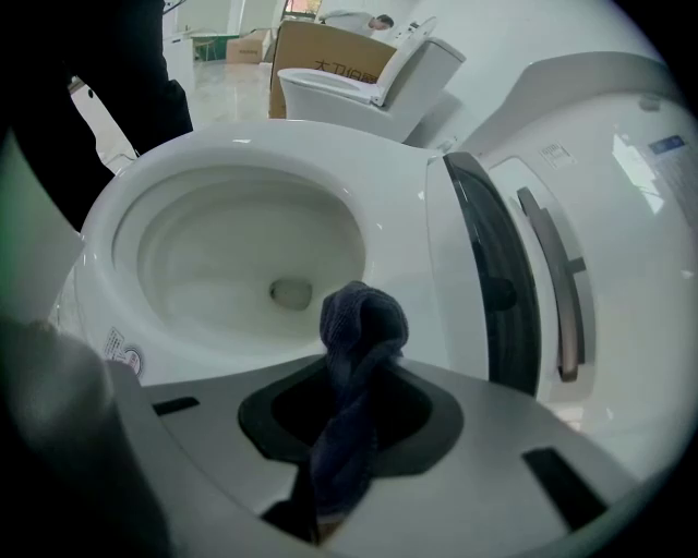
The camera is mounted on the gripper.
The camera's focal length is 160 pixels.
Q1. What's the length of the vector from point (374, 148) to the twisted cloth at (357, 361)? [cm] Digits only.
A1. 24.6

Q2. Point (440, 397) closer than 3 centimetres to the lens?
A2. no

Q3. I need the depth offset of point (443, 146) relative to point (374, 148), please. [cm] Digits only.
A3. 26.6

